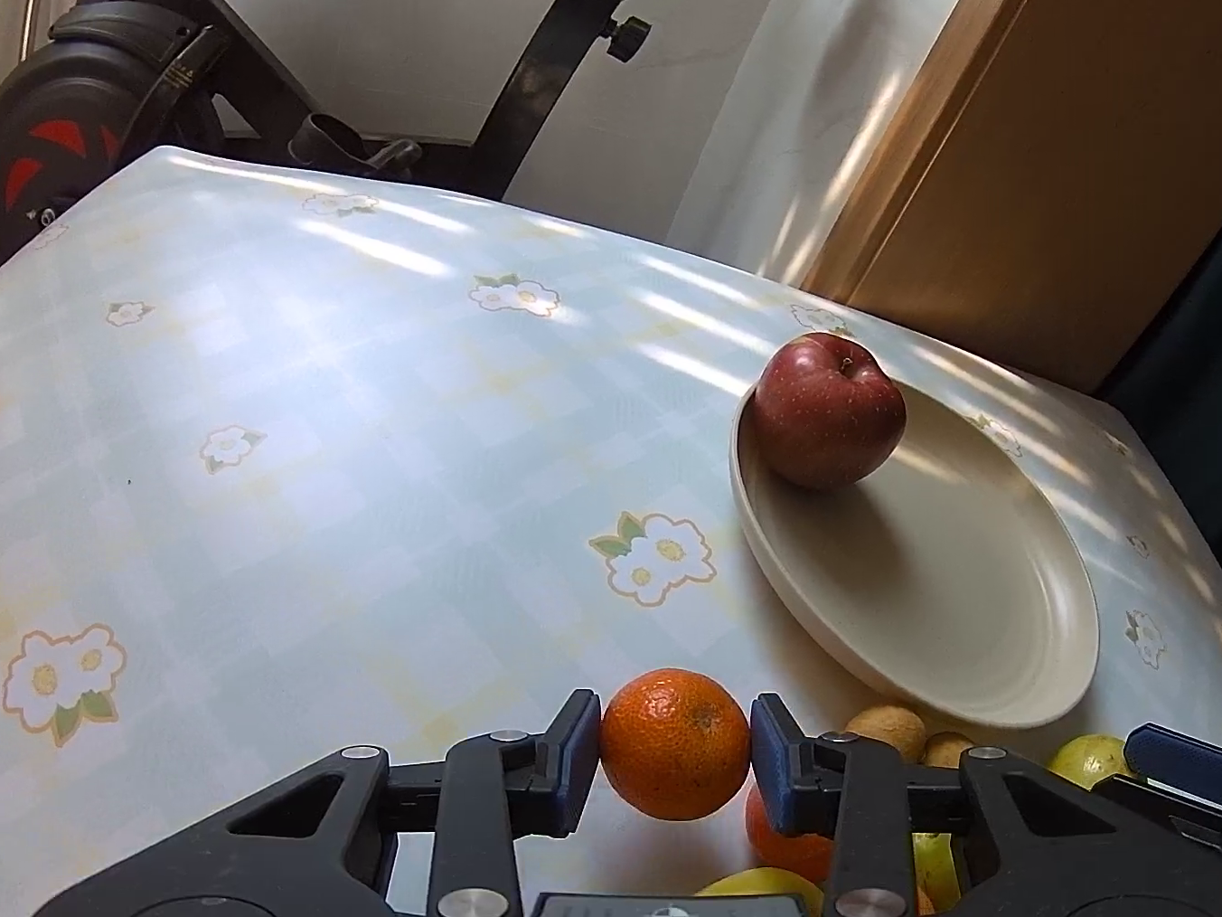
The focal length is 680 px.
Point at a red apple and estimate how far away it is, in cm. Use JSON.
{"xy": [827, 410], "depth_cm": 24.3}
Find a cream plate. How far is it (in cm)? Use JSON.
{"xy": [937, 577], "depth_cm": 28.5}
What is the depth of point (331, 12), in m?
0.649
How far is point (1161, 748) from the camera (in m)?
0.187
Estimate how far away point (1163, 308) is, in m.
0.504
